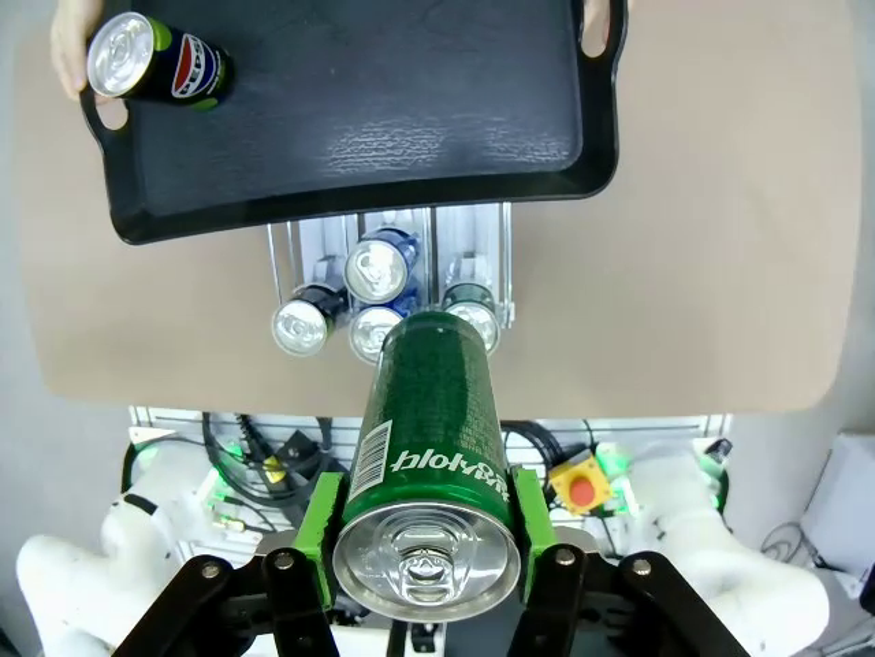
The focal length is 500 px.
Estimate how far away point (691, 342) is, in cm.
53.5
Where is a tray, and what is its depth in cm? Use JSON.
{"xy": [375, 103], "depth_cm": 32.4}
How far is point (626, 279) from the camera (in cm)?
51.7
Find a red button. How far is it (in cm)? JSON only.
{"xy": [581, 492], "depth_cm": 66.4}
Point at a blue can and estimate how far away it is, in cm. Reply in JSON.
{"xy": [380, 260], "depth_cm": 38.4}
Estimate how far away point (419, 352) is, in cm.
18.1
